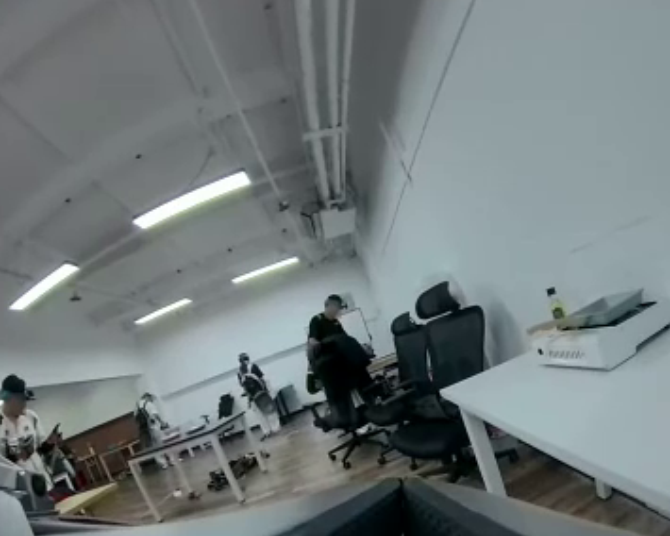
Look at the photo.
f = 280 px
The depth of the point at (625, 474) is 0.15 m.
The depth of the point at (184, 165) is 3.33 m.
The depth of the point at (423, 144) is 1.83 m.
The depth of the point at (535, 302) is 1.08 m.
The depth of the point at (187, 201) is 2.85 m.
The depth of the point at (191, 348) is 5.73 m.
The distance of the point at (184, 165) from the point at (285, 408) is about 4.46 m.
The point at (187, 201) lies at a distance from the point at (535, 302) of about 3.05 m.
